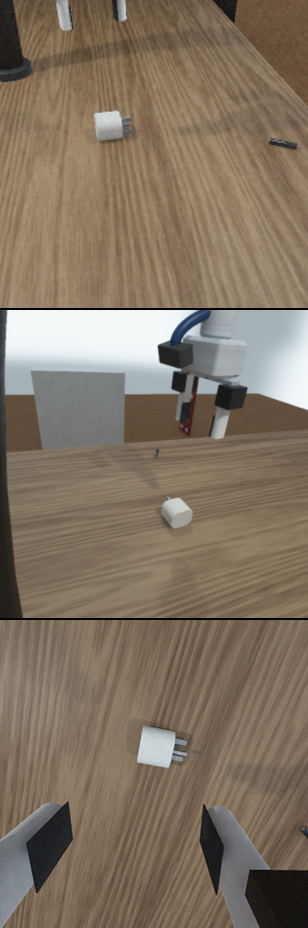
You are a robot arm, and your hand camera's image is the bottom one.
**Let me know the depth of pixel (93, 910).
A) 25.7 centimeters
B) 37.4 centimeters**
B

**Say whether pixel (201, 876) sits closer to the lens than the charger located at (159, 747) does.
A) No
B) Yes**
A

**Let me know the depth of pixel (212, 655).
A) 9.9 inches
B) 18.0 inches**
A

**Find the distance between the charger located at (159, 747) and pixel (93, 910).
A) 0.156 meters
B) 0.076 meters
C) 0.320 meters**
C

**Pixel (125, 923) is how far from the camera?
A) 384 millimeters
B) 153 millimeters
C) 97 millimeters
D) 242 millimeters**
A

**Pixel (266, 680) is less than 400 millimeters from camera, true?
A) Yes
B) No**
A

